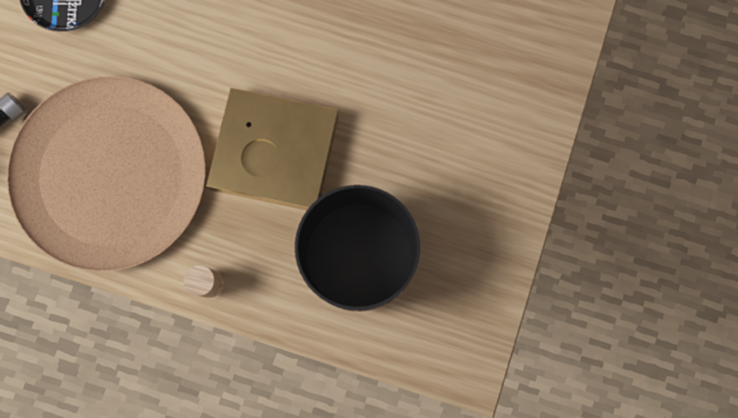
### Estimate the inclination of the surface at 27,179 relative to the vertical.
64°

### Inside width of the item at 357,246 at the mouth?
11.3 centimetres

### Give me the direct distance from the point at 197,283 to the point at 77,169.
20.0 centimetres

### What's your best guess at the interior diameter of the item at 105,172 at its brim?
20.7 centimetres

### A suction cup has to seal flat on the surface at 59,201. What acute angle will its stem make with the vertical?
0°

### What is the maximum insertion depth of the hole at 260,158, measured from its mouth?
0.6 centimetres

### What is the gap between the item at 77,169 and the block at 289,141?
0.5 centimetres

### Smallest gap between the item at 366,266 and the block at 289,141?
0.6 centimetres

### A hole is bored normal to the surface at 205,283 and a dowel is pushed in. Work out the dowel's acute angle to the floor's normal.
0°

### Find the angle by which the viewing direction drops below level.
82°

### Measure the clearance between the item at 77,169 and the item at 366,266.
11.8 centimetres

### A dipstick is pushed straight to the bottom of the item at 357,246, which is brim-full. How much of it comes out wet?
10.0 centimetres

